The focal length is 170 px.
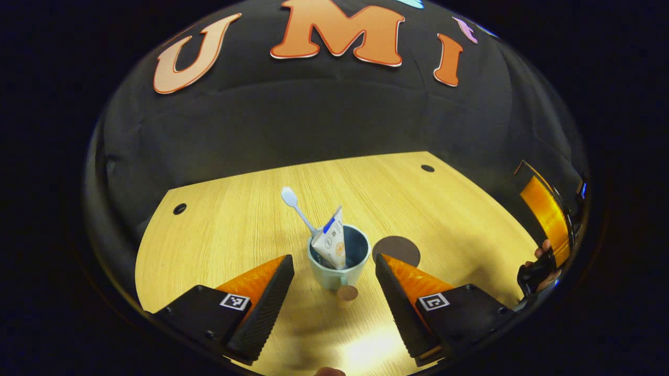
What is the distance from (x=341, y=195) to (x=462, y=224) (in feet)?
1.173

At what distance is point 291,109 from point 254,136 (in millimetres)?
145

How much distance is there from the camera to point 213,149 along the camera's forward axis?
438 mm

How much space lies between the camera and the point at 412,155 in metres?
0.725

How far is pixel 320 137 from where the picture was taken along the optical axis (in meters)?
0.530

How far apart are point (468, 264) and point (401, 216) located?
22.4 centimetres

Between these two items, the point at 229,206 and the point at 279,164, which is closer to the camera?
the point at 229,206

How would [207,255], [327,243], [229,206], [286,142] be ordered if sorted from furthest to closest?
1. [286,142]
2. [229,206]
3. [207,255]
4. [327,243]

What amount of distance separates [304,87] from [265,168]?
0.332 meters

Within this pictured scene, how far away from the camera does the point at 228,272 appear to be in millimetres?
237

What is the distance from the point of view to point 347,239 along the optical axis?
0.242 metres

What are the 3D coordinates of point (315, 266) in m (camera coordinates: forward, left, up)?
(0.182, 0.022, -0.106)

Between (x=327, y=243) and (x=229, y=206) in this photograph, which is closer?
(x=327, y=243)

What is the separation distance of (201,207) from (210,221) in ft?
0.302

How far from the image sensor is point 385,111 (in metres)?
0.517

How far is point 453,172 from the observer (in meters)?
0.610

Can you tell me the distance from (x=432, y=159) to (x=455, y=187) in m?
0.261

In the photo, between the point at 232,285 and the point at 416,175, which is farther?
the point at 416,175

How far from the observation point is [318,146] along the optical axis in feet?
1.806

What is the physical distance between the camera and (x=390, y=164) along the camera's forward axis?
2.057 ft

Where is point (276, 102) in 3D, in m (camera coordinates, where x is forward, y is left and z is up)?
(0.413, 0.169, 0.282)

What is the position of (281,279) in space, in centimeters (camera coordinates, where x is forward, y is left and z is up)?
(10.8, 4.2, -8.1)

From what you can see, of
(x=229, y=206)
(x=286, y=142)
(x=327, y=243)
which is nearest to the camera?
(x=327, y=243)
